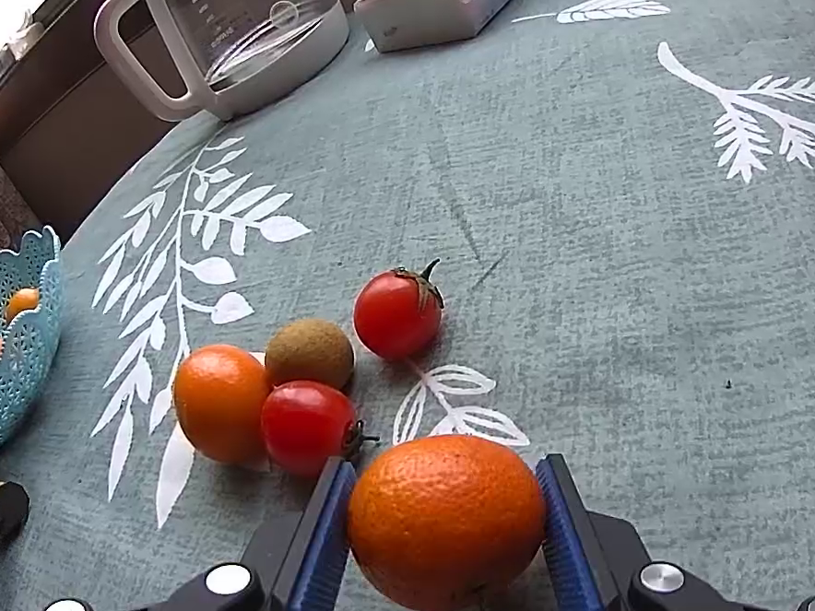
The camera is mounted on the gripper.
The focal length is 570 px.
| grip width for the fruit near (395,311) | 29 millimeters |
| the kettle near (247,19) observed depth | 412 millimeters |
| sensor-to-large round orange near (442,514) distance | 97 millimeters |
